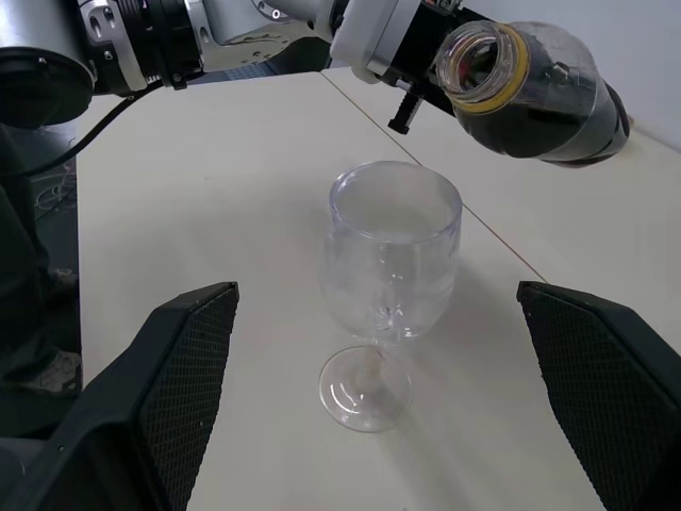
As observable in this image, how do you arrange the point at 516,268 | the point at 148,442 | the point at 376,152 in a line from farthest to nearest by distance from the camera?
the point at 376,152 > the point at 516,268 > the point at 148,442

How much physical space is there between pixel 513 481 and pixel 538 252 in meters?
0.231

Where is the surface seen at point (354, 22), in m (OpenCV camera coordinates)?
(0.010, -0.115, 0.204)

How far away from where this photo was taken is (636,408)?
2.49 inches

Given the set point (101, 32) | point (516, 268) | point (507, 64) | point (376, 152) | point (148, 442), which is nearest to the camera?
point (148, 442)

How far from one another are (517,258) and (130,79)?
0.357 meters

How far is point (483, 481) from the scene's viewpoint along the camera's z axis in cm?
25.5

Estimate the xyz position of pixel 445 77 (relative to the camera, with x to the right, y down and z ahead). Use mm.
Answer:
(45, -75, 172)

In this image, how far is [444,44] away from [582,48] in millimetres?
56

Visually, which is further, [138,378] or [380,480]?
[380,480]

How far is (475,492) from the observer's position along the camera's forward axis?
251 mm

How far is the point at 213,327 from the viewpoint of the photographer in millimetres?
85

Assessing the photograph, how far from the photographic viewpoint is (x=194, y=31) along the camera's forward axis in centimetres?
26.0

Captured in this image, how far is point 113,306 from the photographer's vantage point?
1.090 feet

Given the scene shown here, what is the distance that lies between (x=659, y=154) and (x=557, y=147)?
540 mm

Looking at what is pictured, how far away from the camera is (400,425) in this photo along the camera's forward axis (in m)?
0.278

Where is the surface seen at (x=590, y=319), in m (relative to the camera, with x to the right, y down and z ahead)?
(0.046, 0.011, 0.075)

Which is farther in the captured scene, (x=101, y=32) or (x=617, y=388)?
(x=101, y=32)

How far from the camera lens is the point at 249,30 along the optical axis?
0.259m

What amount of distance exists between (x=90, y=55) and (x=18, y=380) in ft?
3.151

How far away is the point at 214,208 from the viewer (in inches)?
16.86

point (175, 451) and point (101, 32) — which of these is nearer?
point (175, 451)

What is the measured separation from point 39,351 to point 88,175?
2.249 ft
